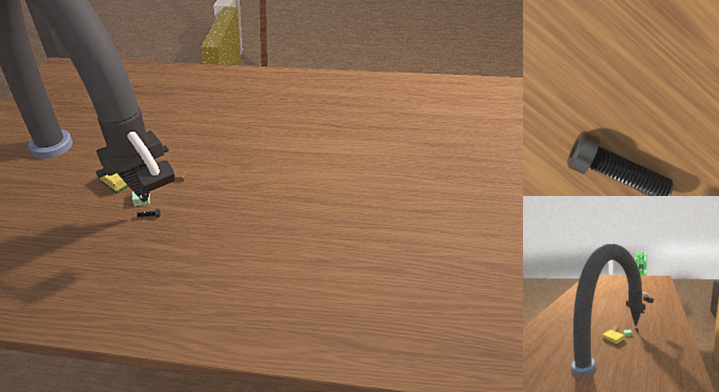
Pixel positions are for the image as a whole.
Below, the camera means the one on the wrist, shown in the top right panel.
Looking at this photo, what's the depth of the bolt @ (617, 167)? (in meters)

0.146 m

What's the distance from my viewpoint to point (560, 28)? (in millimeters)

138 mm

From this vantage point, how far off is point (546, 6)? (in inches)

5.3 in

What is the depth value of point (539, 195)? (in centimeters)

16.2 cm

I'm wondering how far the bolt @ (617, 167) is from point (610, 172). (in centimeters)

0.3 cm

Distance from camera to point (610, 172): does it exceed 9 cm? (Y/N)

Y

